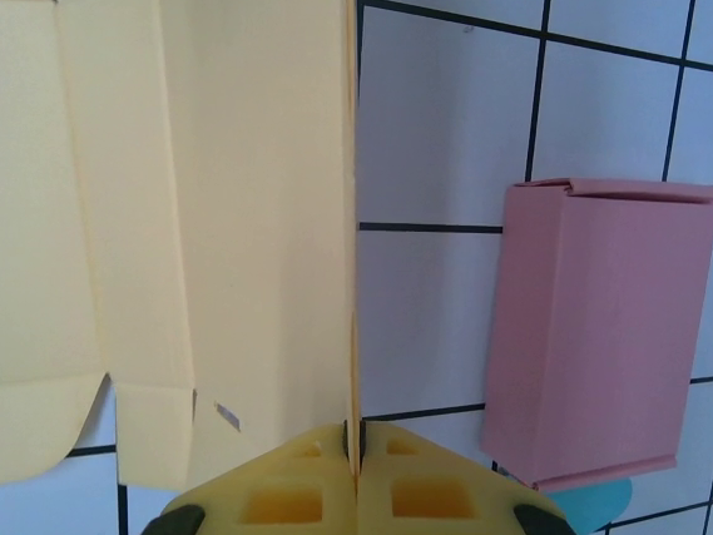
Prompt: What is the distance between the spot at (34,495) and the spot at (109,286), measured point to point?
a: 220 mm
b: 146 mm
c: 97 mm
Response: c

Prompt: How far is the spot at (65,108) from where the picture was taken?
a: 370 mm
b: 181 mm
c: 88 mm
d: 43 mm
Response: b

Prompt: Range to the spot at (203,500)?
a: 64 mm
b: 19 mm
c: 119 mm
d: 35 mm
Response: a

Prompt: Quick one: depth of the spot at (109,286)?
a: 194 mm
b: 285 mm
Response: a

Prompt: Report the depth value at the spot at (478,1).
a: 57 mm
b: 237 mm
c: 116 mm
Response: b

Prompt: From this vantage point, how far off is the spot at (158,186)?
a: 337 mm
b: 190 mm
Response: b

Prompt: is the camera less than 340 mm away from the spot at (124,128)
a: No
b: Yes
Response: b

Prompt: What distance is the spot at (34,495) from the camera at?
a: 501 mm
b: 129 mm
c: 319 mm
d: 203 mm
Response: d

